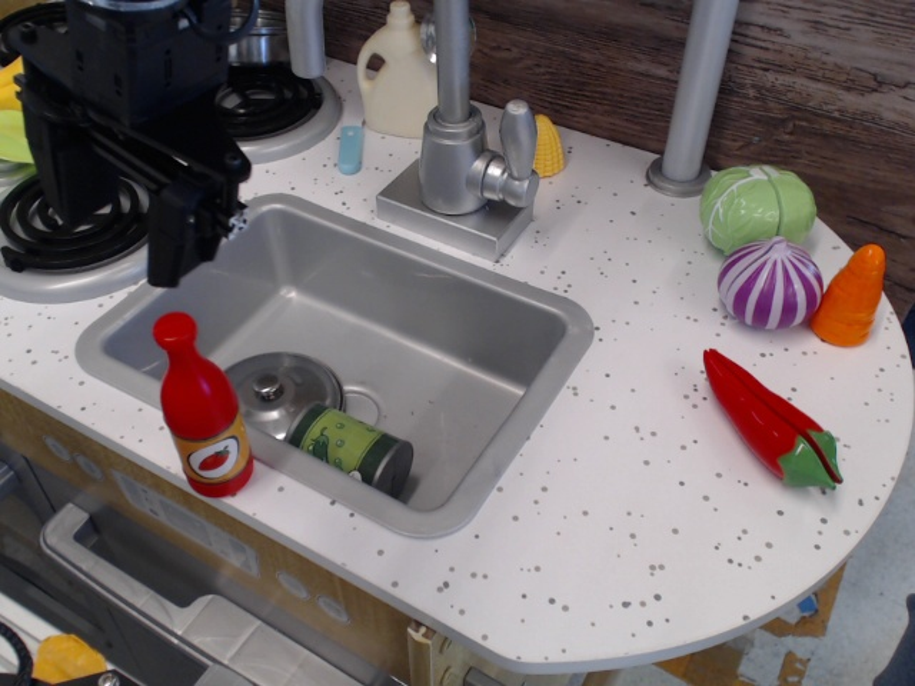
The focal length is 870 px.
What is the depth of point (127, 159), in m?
0.306
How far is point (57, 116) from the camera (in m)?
0.307
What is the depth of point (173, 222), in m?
0.297
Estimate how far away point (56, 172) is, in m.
0.323
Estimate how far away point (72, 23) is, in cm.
26.9
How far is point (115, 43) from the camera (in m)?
0.264
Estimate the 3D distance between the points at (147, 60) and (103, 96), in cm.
2.3
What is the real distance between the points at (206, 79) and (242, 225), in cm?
5.1
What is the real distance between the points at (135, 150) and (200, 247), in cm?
4.5
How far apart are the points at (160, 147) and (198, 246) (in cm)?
5.5
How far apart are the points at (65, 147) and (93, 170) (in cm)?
2.2
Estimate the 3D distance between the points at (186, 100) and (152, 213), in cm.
4.1
